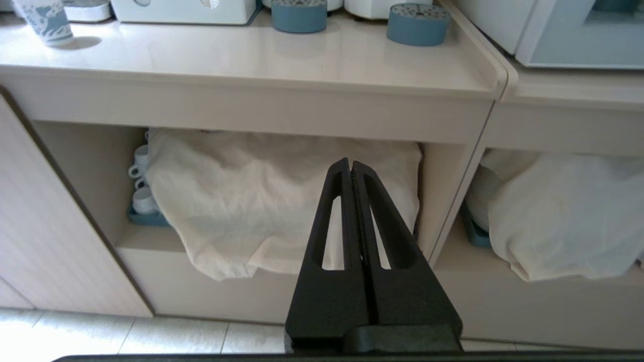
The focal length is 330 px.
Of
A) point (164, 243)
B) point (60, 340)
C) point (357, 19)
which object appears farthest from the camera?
point (60, 340)

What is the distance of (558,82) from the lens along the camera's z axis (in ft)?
1.748

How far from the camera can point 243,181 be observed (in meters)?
0.801

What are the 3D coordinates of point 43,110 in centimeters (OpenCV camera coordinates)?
(-50.4, -13.3, 58.3)

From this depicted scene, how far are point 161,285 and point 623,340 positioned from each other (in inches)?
54.68

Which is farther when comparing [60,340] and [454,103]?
[60,340]

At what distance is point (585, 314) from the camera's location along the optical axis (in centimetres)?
92.3

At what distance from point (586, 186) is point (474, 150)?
1.189ft

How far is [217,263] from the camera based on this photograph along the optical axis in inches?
33.31

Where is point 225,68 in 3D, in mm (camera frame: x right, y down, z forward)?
(-160, -189, 531)

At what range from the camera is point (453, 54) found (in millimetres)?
608

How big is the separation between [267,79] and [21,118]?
1.563 feet

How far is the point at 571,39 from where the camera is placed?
20.37 inches

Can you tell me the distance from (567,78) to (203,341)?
3.838ft

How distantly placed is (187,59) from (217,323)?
876 millimetres

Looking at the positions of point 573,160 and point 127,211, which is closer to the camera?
point 573,160

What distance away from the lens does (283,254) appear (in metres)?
0.836

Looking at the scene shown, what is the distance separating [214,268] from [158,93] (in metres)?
0.485

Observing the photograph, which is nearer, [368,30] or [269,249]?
[368,30]

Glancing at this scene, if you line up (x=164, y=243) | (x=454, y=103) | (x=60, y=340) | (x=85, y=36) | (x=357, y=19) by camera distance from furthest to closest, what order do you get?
(x=60, y=340) > (x=164, y=243) > (x=357, y=19) > (x=85, y=36) > (x=454, y=103)

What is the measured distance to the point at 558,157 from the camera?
2.259 ft

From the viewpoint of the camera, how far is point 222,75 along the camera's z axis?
51.1 centimetres

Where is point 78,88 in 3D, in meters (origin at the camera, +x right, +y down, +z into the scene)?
(-0.410, -0.161, 0.543)
